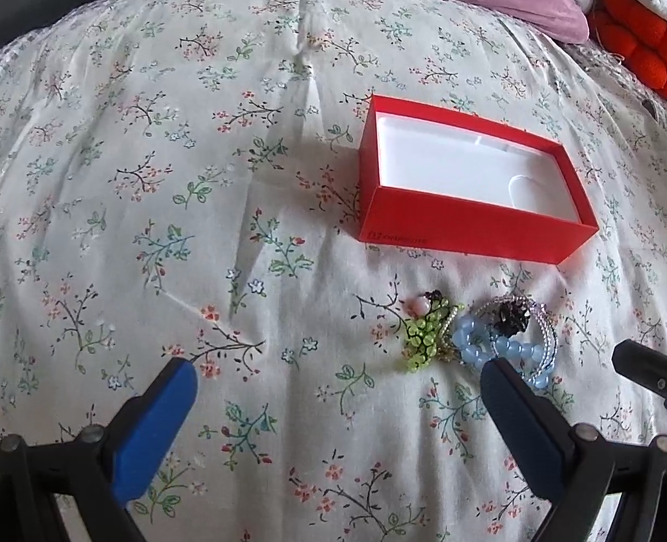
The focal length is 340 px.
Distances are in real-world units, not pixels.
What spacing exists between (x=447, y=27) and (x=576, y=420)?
1.493ft

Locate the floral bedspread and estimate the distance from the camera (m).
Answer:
(186, 195), 0.219 m

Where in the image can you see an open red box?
(465, 228)

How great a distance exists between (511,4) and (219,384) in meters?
0.77

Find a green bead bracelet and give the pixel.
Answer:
[425, 340]

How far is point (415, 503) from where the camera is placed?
0.508 ft

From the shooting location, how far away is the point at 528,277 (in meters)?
0.23

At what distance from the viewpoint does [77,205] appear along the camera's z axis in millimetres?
212

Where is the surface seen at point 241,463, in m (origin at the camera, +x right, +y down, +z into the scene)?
(-0.049, 0.103, 0.155)

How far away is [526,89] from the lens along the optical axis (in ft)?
1.11

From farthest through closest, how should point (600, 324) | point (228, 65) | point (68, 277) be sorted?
1. point (228, 65)
2. point (600, 324)
3. point (68, 277)

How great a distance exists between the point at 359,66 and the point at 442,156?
161 millimetres

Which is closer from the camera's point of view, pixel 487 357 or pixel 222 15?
pixel 487 357

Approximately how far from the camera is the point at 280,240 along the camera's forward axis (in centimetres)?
21.5

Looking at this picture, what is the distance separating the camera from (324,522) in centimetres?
14.6

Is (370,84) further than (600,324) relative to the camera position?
Yes

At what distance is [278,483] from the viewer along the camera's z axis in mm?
152

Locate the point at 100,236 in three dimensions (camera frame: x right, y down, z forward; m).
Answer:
(-0.170, -0.025, 0.203)

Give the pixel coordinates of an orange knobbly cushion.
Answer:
[646, 46]

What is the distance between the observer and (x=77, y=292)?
0.600 feet

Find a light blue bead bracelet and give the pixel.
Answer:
(515, 348)

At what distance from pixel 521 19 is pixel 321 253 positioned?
68.6cm
